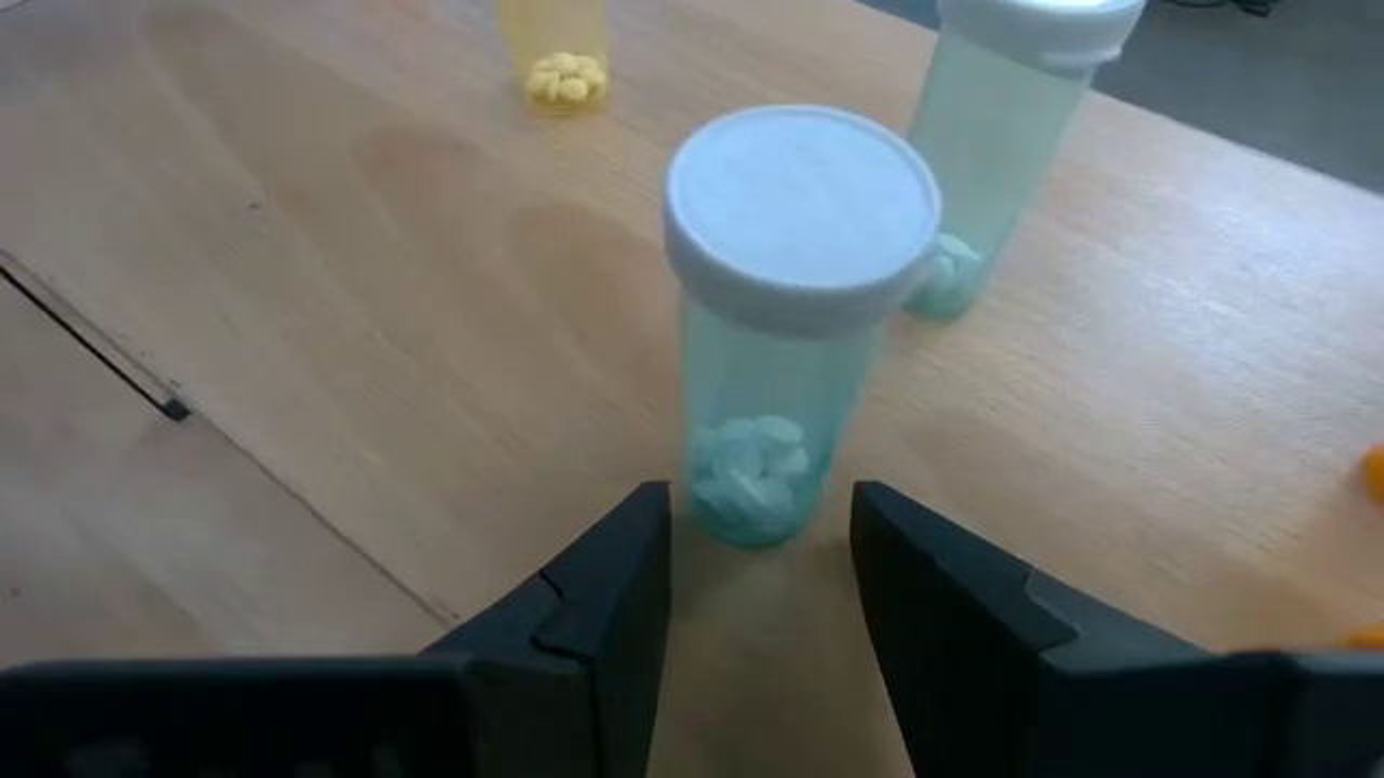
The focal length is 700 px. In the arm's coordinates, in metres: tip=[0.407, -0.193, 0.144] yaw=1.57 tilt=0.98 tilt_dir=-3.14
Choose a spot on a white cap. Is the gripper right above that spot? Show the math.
White cap: pixel (801, 195)
Where the gripper would land: (772, 508)
Offset right in the picture ≈ -0.001 m
Offset up in the picture ≈ 0.004 m
Picture right, in the arm's axes = (cos(yaw), sin(yaw)) = (cos(1.57), sin(1.57)) = (0.001, 1.000)
Picture up, in the arm's axes = (-sin(yaw), cos(yaw)) = (-1.000, 0.001)
Move = offset right × picture right + offset up × picture up = -0.001 × (0.001, 1.000) + 0.004 × (-1.000, 0.001) = (-0.004, -0.001) m
Goal = tip + move = (0.407, -0.193) + (-0.004, -0.001) = (0.403, -0.194) m
Length of the move = √((-0.004)² + (-0.001)²) = 0.004 m
Lined up (within 0.02 m)? 0.004 < 0.02, so yes
